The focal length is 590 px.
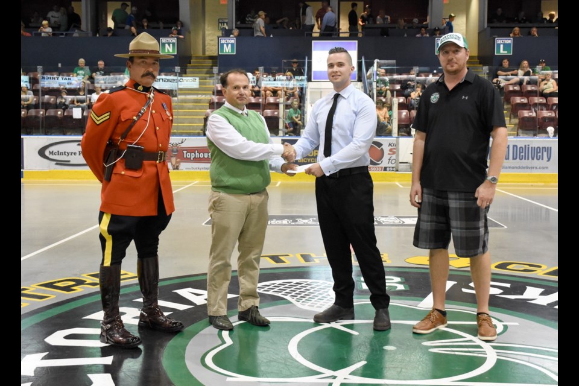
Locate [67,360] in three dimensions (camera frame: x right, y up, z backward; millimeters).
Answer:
(-1303, -981, -3477)

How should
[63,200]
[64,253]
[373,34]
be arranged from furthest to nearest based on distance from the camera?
[373,34] > [63,200] > [64,253]

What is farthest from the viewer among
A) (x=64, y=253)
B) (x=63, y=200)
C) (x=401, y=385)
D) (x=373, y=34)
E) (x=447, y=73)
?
(x=373, y=34)

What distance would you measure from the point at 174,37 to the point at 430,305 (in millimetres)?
18771

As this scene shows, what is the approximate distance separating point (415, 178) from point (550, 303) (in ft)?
5.27

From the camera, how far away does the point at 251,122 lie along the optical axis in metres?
4.14

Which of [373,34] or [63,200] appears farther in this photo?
[373,34]

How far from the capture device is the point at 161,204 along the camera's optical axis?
3.93m

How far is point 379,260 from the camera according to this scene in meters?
4.09

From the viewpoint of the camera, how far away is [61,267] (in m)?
5.88

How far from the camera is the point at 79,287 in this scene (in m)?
5.11

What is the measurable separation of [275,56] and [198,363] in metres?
18.4

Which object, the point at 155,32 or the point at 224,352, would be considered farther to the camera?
the point at 155,32

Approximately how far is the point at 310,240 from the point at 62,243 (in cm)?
296

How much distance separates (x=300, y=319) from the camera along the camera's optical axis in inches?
168

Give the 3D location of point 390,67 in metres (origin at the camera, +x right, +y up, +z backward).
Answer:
(2.80, 3.49, -16.45)

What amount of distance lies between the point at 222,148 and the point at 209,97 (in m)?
12.1

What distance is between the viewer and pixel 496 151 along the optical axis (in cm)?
372

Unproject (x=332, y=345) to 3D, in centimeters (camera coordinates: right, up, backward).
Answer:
(27, -96, -372)

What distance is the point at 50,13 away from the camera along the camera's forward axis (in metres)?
23.7

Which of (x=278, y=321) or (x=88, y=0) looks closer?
(x=278, y=321)

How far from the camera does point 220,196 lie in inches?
158

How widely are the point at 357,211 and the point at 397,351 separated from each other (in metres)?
0.95
